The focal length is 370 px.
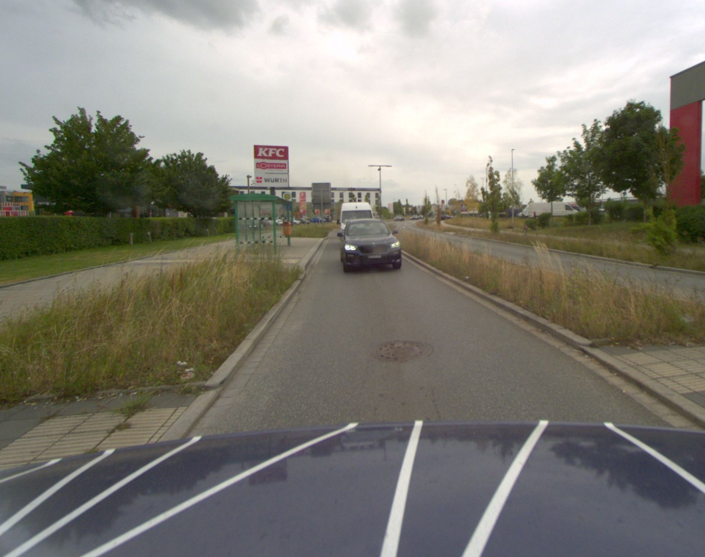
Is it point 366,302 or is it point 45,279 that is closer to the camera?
point 366,302

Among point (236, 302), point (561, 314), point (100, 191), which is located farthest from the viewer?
point (100, 191)

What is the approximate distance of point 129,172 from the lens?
19.2m

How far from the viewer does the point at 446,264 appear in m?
10.3

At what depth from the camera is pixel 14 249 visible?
47.5 ft

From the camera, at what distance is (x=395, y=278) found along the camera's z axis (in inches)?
433

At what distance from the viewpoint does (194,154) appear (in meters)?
29.4

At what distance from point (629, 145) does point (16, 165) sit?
31022mm

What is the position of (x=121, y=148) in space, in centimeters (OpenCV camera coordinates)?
(-1038, -613, 1886)

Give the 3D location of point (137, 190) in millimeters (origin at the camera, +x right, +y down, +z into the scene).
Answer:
(-9781, -4273, 19232)

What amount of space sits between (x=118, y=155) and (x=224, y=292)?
50.8 feet

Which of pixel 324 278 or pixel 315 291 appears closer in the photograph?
pixel 315 291

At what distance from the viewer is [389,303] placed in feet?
25.6

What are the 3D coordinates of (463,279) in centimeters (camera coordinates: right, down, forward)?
(280, 3, 886)

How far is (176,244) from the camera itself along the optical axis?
2248cm

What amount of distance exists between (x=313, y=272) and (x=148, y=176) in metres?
11.3

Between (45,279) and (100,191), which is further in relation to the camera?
(100,191)

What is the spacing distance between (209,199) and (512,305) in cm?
2946

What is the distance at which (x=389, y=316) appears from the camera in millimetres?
6826

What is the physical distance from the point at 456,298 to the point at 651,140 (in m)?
18.9

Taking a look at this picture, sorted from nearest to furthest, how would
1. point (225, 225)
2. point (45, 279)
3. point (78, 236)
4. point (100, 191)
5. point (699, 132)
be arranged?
point (45, 279) → point (78, 236) → point (100, 191) → point (699, 132) → point (225, 225)

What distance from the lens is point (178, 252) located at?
58.8 ft

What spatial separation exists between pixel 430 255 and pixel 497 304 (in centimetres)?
647
